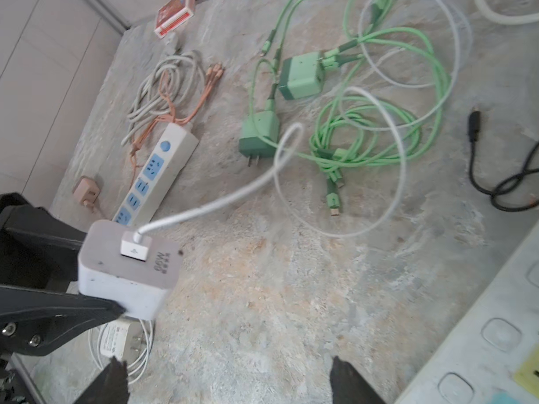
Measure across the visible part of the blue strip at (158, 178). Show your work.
True size: about 5.5 cm
Opposite edges: (141, 169), (171, 186)
Size in the image = sqrt((171 - 141)^2 + (186 - 169)^2) = 34 px
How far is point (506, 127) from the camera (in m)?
0.234
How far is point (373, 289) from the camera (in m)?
0.254
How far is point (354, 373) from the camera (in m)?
0.083
